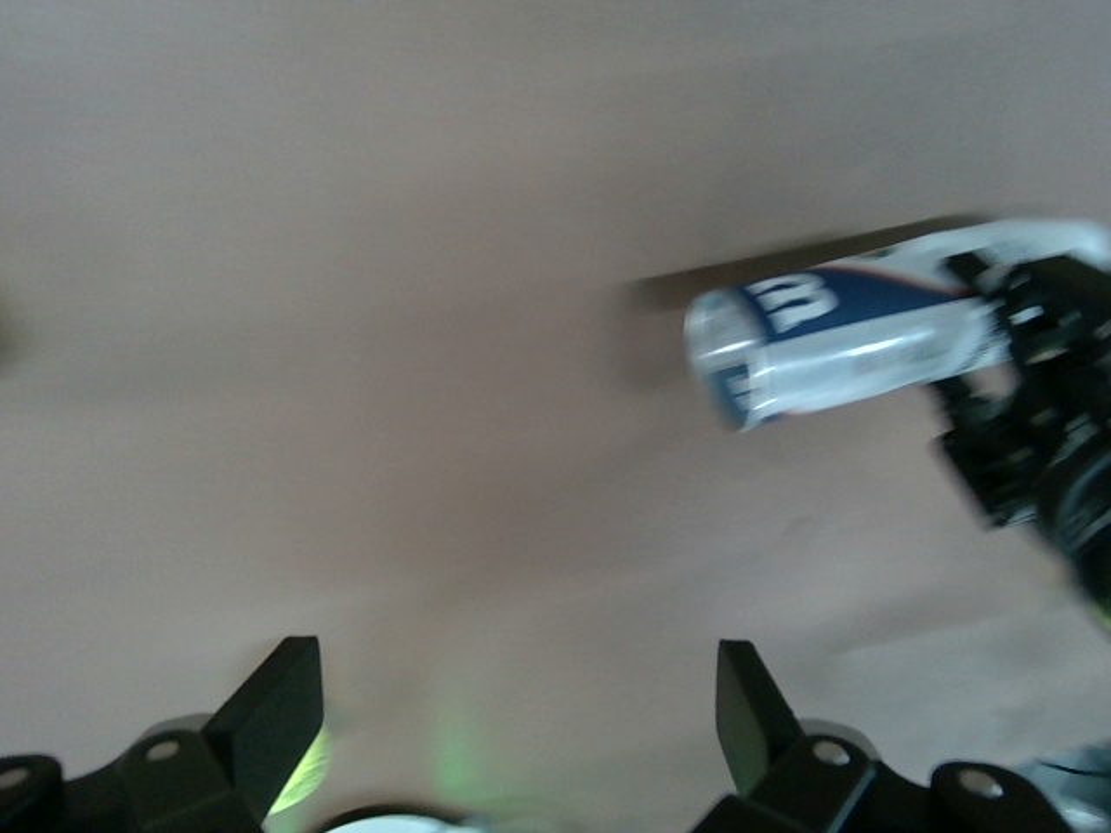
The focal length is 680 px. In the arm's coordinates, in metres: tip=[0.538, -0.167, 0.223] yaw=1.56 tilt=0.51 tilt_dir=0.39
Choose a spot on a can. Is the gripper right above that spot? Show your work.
Can: at (865, 325)
Where the gripper would land: (444, 317)
Gap right in the picture ≈ 0.199 m
Gap up in the picture ≈ 0.006 m
Picture right, in the arm's axes = (cos(yaw), sin(yaw)) = (cos(1.56), sin(1.56)) = (0.011, 1.000)
Picture up, in the arm's axes = (-sin(yaw), cos(yaw)) = (-1.000, 0.011)
Move = gap right × picture right + gap up × picture up = 0.199 × (0.011, 1.000) + 0.006 × (-1.000, 0.011) = (-0.004, 0.199) m
Goal = tip + move = (0.538, -0.167) + (-0.004, 0.199) = (0.534, 0.032) m
Length of the move = √((-0.004)² + 0.199²) = 0.199 m
Lined up (within 0.02 m)? 0.199 ≥ 0.02, so no
